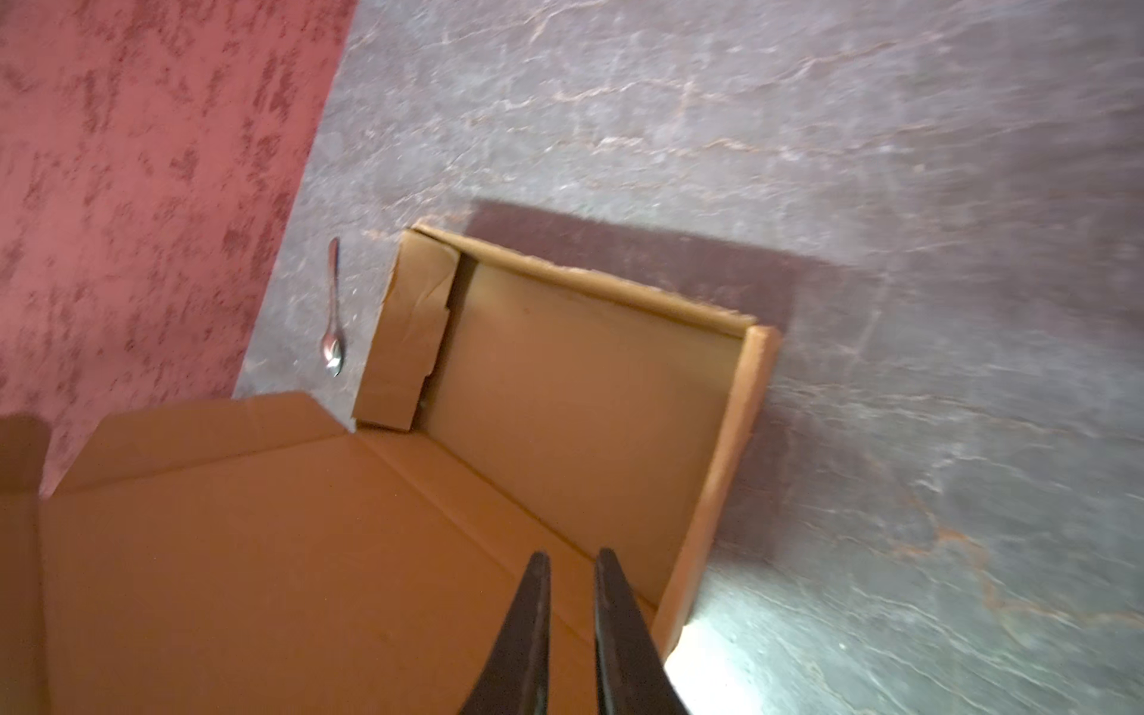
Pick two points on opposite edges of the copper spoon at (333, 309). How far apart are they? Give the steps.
Real size ≈ 16.6 cm
Opposite edges: (333, 238), (333, 376)
Apparent size = 376 − 238 = 138 px
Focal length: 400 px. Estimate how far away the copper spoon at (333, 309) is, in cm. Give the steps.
Depth = focal length × real size ÷ apparent size = 400 × 16.6 ÷ 138 = 48.1 cm
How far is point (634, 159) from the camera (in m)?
0.280
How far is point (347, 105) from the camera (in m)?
0.533
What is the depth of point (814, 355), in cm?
20.7
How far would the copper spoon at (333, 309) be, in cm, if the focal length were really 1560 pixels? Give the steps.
Depth = focal length × real size ÷ apparent size = 1560 × 16.6 ÷ 138 = 187.7 cm
